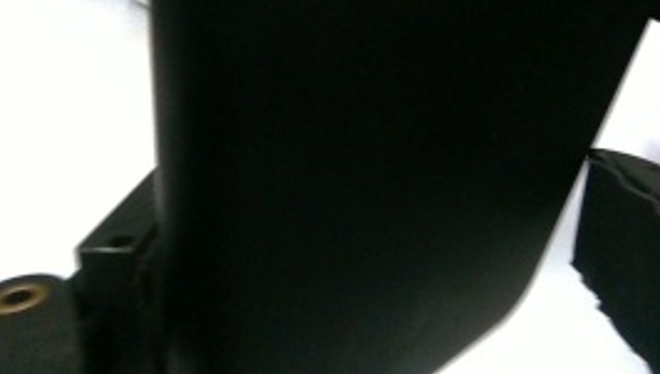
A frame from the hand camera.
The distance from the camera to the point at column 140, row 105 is 290 mm.
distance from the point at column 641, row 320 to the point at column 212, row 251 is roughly 67 mm
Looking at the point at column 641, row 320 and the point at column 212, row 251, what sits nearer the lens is the point at column 212, row 251.
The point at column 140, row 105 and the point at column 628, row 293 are 261 mm apart.
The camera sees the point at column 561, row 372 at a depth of 216 mm.
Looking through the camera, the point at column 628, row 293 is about 86 mm away.
